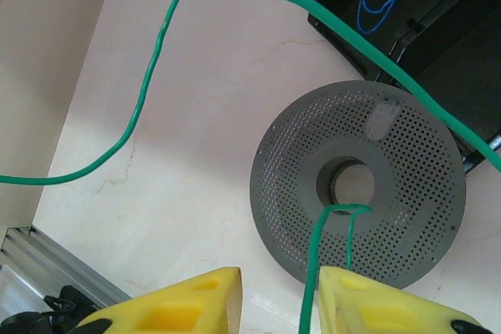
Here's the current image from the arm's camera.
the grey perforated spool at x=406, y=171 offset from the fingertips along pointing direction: 19.3 centimetres
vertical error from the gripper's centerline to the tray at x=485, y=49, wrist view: up: 2.1 centimetres
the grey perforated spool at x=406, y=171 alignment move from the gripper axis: right: 11.1 centimetres; down: 6.8 centimetres
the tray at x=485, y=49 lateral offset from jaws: right: 20.4 centimetres
